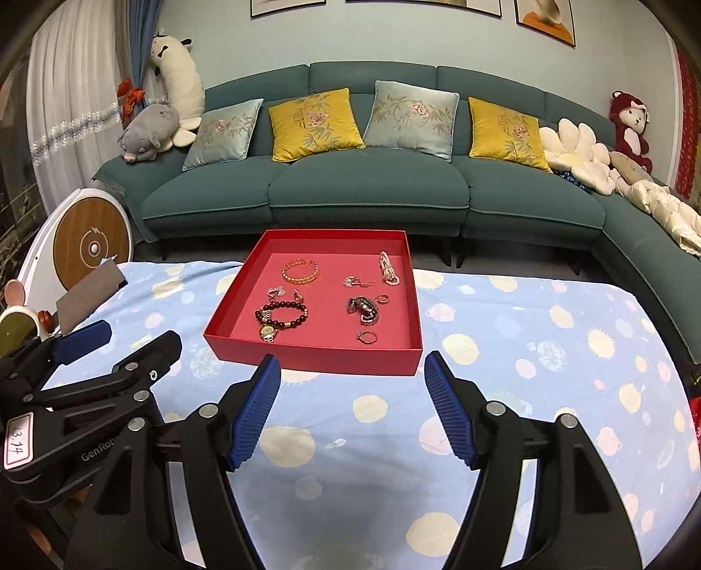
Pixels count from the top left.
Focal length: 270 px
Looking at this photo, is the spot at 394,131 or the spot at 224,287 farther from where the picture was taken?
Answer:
The spot at 394,131 is the farther one.
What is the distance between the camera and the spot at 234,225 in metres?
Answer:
That's 0.976 m.
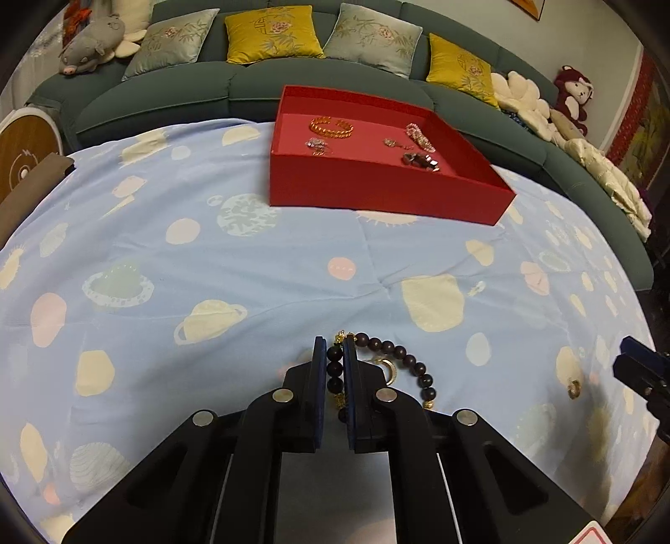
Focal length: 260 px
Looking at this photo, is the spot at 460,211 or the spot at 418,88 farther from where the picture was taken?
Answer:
The spot at 418,88 is the farther one.
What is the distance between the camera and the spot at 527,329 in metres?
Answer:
That's 0.170 m.
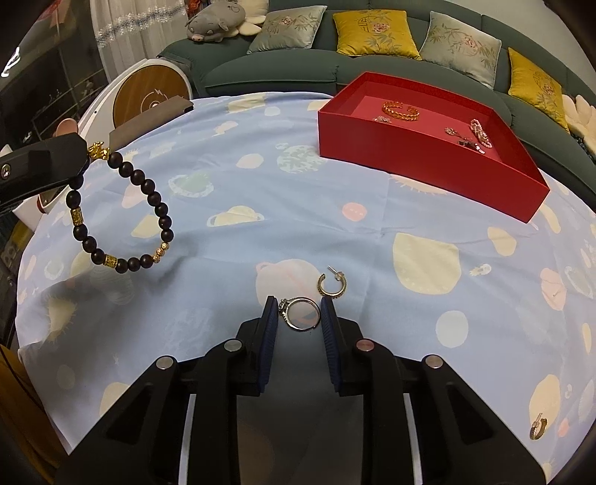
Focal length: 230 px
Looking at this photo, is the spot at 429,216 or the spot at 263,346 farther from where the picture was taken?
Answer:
The spot at 429,216 is the farther one.
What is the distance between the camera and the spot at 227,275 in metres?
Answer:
That's 0.142 m.
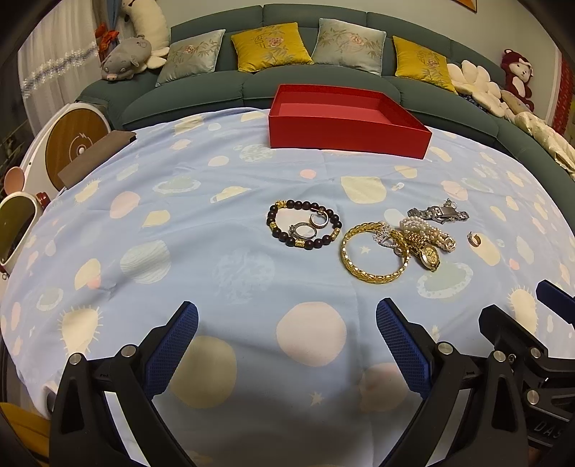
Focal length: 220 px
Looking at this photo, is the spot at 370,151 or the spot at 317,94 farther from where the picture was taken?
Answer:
The spot at 317,94 is the farther one.
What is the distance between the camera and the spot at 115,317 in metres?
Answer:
That's 0.137 m.
